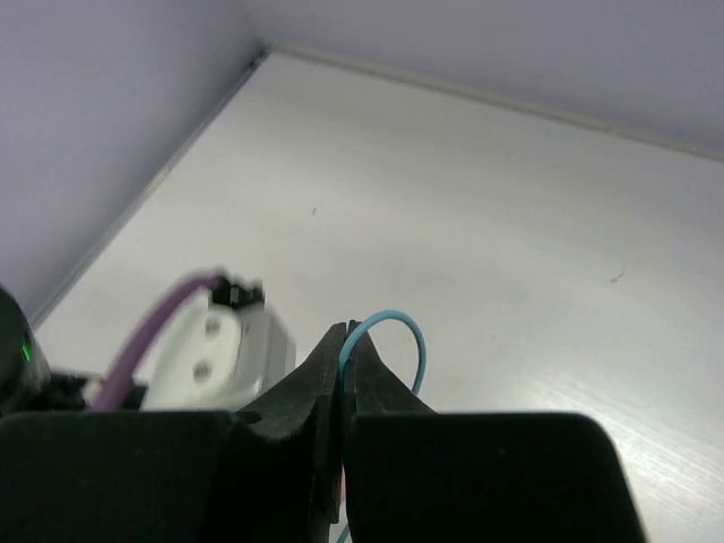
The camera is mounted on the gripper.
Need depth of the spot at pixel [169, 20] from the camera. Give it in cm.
68.5 centimetres.
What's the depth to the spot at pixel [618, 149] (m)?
It's roughly 0.539 metres from the lens.
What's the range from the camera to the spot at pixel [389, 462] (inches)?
1.2 inches.
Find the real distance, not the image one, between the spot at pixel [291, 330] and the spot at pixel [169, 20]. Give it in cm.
Looks like 53.1 centimetres.
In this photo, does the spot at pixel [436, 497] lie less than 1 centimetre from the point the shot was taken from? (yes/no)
No.
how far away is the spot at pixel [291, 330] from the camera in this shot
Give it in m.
0.530 metres, roughly.
